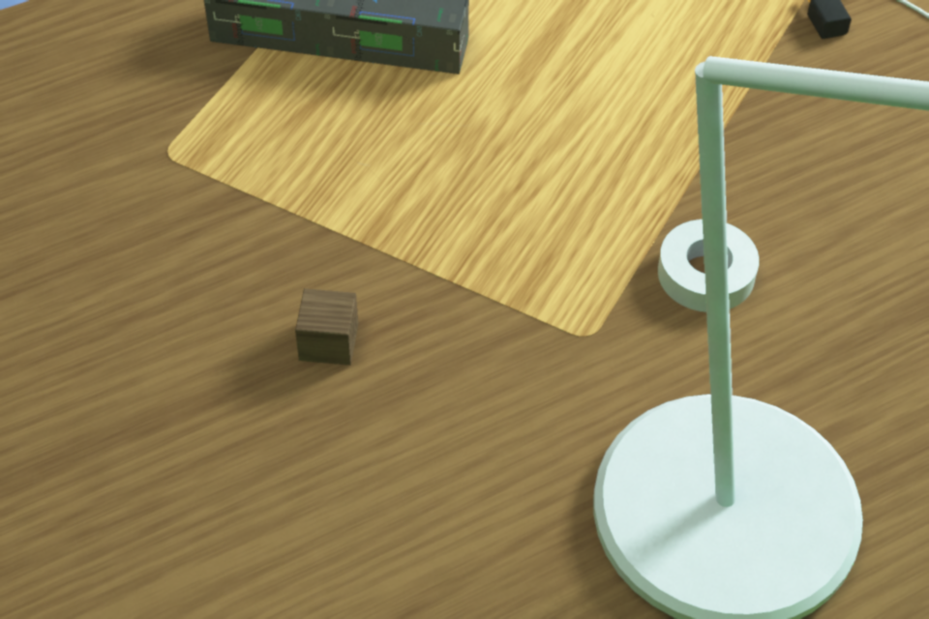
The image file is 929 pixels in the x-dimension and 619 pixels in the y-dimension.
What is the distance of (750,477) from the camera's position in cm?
99.3

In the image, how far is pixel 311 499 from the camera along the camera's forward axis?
100.1 centimetres

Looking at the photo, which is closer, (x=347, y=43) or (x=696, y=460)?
(x=696, y=460)

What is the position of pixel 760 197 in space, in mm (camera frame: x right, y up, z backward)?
(213, 80, -1158)

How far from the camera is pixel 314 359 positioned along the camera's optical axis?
106.2 cm

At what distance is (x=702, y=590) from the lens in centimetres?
94.5

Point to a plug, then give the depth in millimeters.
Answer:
[828, 17], 1247 millimeters

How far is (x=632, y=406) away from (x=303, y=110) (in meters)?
0.352

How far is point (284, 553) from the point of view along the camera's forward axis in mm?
978

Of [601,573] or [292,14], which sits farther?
[292,14]

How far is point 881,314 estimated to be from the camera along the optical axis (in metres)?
1.094

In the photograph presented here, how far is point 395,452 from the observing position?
3.356 ft

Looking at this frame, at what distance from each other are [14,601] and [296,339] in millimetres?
238

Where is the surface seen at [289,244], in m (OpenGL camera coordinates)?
(-0.122, 0.046, -1.128)

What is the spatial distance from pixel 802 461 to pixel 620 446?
0.113 m

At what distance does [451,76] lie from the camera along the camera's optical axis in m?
1.230

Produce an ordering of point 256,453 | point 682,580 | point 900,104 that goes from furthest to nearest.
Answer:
point 256,453 → point 682,580 → point 900,104

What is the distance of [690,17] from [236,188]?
389mm
